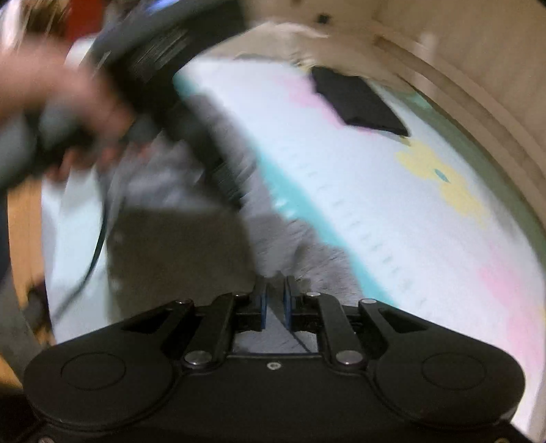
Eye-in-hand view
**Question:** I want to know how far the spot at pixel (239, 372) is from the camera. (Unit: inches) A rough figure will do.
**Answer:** 2

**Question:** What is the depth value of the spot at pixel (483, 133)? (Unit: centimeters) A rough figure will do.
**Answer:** 80

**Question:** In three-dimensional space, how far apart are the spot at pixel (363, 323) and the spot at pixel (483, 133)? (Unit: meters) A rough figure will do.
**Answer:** 1.22

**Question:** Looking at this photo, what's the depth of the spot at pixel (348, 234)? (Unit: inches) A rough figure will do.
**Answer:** 12

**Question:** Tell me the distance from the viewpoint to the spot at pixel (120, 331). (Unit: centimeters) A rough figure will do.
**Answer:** 6

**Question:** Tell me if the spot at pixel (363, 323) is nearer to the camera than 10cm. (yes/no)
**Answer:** Yes.

